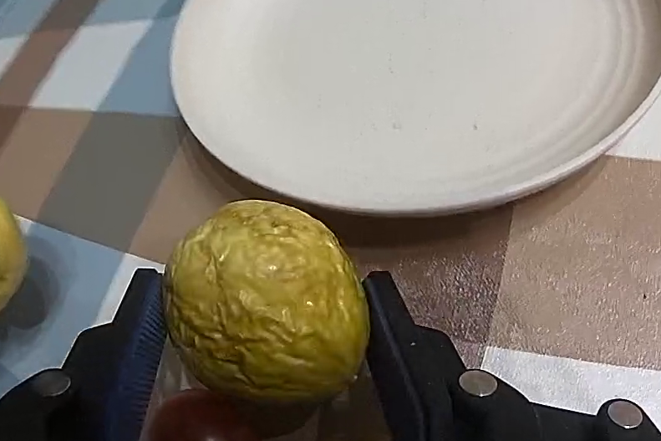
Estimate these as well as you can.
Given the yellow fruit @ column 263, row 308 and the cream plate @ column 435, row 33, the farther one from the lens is the cream plate.
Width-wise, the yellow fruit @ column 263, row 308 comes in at 4.1 centimeters.
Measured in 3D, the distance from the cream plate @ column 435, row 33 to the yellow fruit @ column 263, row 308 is 13.6 centimeters.
